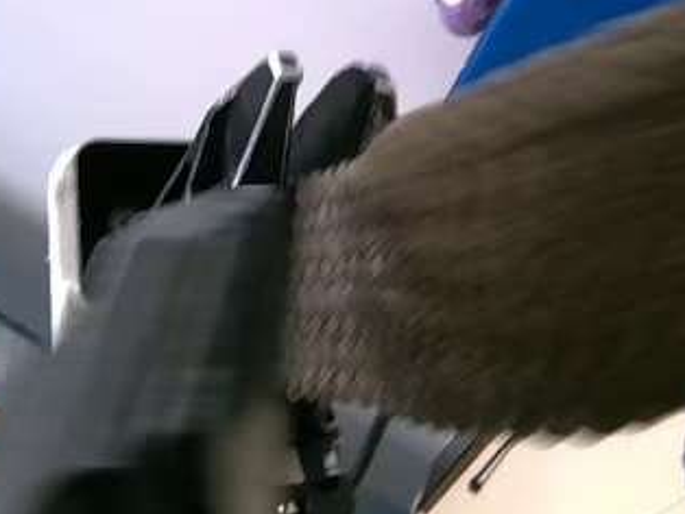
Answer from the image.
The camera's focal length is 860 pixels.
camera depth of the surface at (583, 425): 3 inches.
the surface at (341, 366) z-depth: 3 inches.
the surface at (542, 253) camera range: 3 inches.
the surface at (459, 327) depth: 3 inches.
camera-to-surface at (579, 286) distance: 3 inches.
